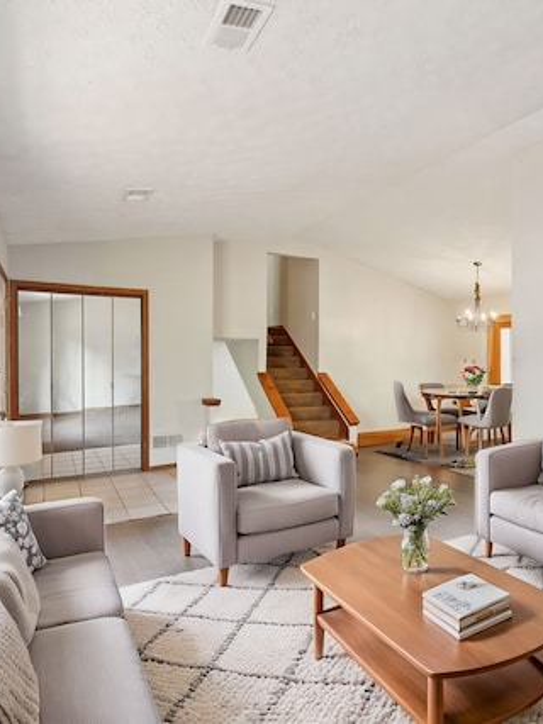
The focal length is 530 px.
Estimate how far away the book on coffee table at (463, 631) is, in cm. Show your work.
Opposite edges: (423, 614), (511, 616)
Actual size ≈ 30.6 cm
Apparent size = √((511 - 423)² + (616 - 614)²) = 88 px
Distance from the camera = focal length · actual size / apparent size = 530 · 30.6 / 88 = 184.3 cm
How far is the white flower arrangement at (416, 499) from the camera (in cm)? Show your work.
Opposite edges: (376, 502), (455, 502)
Actual size ≈ 34.0 cm
Apparent size = 455 - 376 = 79 px
Distance from the camera = focal length · actual size / apparent size = 530 · 34.0 / 79 = 228.1 cm
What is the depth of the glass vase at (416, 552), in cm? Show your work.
Opposite edges: (415, 525), (415, 573)
Actual size ≈ 20.4 cm
Apparent size = 573 - 525 = 48 px
Distance from the camera = focal length · actual size / apparent size = 530 · 20.4 / 48 = 225.2 cm
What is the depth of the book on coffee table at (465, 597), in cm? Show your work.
Opposite edges: (422, 595), (509, 601)
Actual size ≈ 31.2 cm
Apparent size = √((509 - 422)² + (601 - 595)²) = 87 px
Distance from the camera = focal length · actual size / apparent size = 530 · 31.2 / 87 = 190.1 cm
